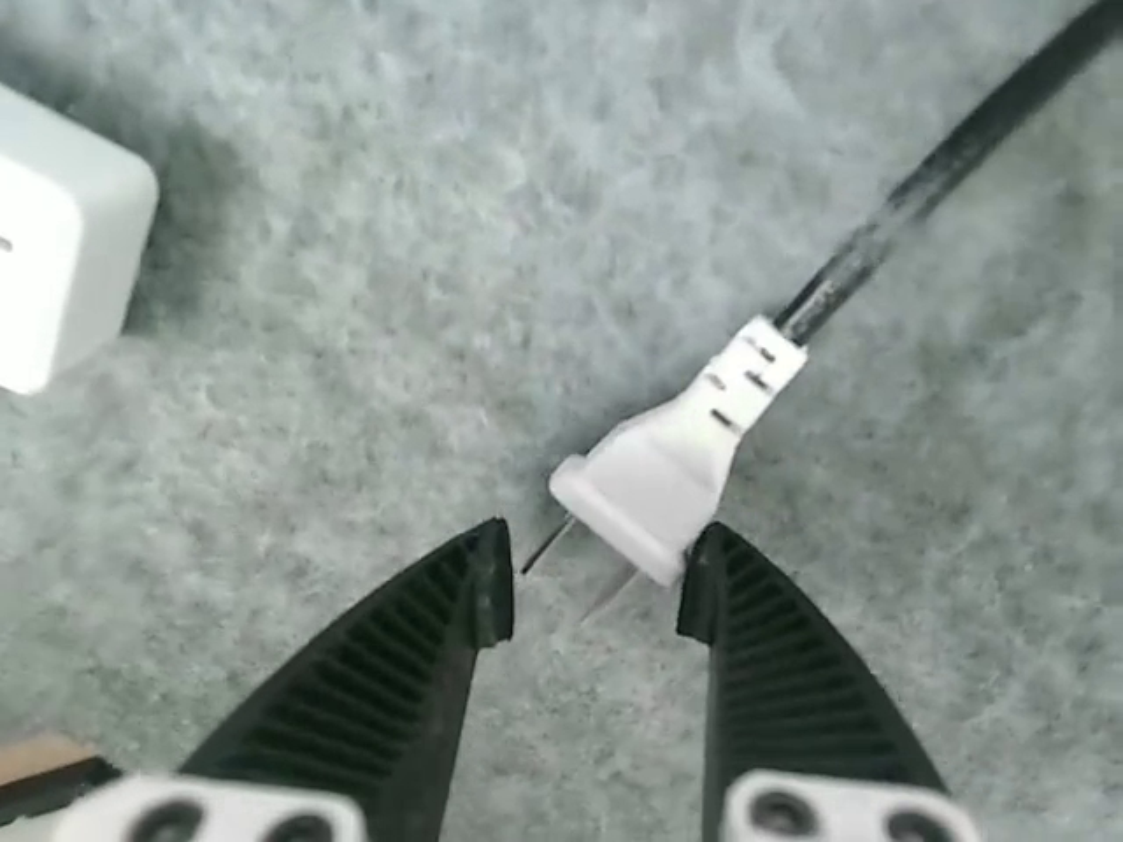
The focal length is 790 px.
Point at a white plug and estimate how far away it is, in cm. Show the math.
Position in the image: (644, 490)
Edges: (605, 539), (774, 329)
Size in pixels = sqrt((774 - 605)^2 + (539 - 329)^2) = 270 px
True size: about 3.9 cm
Distance from the camera = focal length * true size / size in pixels = 790 * 3.9 / 270 = 11.4 cm
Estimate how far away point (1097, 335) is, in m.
0.117
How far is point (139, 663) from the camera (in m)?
0.142
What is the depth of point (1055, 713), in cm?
14.8
